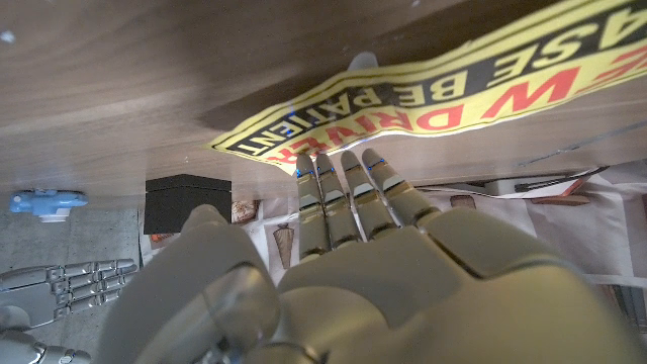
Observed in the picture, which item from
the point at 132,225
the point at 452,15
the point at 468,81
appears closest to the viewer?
the point at 452,15

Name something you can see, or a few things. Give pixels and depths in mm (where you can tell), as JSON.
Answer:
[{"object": "block", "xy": [187, 203], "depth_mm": 316}, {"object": "sticker", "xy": [475, 86]}]

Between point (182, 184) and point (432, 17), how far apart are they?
0.33 meters

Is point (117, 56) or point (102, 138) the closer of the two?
point (117, 56)

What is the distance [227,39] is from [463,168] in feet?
1.34

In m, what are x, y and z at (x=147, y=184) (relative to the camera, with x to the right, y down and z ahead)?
(-0.260, -0.005, 0.341)

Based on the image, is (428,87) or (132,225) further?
(132,225)

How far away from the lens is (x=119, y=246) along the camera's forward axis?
0.88 meters

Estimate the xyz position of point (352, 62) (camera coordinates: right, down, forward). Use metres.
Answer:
(0.015, -0.051, 0.099)

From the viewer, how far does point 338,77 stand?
108mm

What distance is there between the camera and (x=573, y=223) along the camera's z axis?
509 millimetres

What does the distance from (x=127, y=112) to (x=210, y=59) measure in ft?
0.27

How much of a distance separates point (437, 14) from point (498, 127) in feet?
0.54

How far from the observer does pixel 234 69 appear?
3.98 inches

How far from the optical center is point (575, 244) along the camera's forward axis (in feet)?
1.64

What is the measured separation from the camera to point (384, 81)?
0.10 m

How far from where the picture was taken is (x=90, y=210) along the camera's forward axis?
2.674 feet

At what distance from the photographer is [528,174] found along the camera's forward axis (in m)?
0.48
